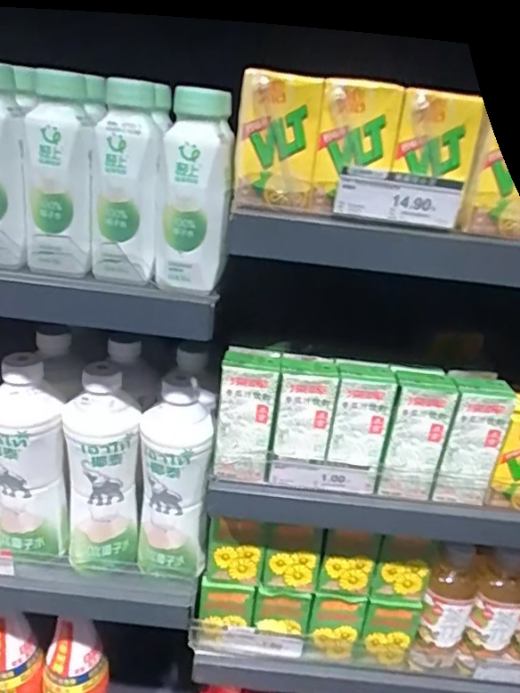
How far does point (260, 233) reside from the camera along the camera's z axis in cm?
46.8

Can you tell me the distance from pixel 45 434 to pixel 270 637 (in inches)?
14.55

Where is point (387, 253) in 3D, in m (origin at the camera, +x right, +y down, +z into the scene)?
(0.114, -0.083, 0.491)

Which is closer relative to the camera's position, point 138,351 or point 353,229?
point 353,229

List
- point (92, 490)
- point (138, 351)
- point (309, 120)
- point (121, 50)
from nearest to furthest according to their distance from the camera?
point (309, 120) < point (121, 50) < point (92, 490) < point (138, 351)

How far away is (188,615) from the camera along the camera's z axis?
2.118ft

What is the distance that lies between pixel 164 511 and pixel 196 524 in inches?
1.61

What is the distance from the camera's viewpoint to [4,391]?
0.571 m

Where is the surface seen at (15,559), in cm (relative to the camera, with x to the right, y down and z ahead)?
(-28.0, 24.4, 62.9)

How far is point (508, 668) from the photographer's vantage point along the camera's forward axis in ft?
2.259

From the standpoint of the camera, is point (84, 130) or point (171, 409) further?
point (171, 409)

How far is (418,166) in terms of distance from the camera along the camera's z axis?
1.555 feet

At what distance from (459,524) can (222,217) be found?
0.406 m

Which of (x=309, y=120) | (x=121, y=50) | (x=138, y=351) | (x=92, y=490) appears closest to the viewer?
(x=309, y=120)

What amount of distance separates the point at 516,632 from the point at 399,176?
0.582m

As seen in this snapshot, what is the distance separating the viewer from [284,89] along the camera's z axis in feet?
1.519

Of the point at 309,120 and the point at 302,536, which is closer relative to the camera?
the point at 309,120

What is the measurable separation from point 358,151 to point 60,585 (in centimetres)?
56.6

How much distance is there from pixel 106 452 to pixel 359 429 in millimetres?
265

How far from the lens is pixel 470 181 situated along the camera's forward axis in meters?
0.472

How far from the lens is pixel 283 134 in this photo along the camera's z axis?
467 mm

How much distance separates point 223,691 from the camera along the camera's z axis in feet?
2.789

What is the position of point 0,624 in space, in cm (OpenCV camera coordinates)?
(-33.7, 36.2, 71.4)
